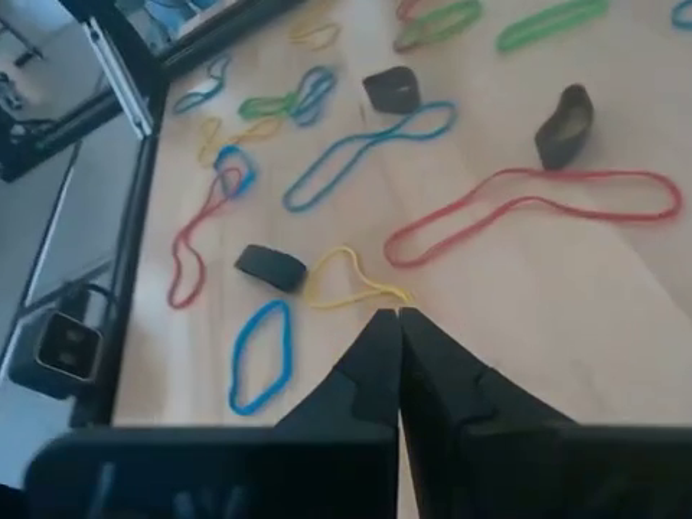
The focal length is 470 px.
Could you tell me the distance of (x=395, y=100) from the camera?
352 mm

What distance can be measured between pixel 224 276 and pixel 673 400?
0.901 feet

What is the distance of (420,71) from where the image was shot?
1.247 feet

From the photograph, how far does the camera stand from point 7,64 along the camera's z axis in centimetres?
413.5

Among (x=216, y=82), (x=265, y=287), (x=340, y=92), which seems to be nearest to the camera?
(x=265, y=287)

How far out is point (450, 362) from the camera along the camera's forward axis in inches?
3.07

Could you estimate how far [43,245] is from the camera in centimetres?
251.3

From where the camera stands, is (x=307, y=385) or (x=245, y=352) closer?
(x=307, y=385)

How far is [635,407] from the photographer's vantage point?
0.181m

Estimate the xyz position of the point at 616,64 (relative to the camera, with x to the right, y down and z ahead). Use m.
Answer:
(0.170, -0.123, 0.288)

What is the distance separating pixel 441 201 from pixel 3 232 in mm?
3378

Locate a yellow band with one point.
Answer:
[343, 278]

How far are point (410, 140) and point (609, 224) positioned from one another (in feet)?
0.497

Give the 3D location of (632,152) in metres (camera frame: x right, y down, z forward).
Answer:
(0.154, -0.058, 0.248)

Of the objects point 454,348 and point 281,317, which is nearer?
point 454,348

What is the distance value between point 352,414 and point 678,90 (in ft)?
0.964

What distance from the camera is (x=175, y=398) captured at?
295 mm

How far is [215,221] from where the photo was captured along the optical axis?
0.389 m
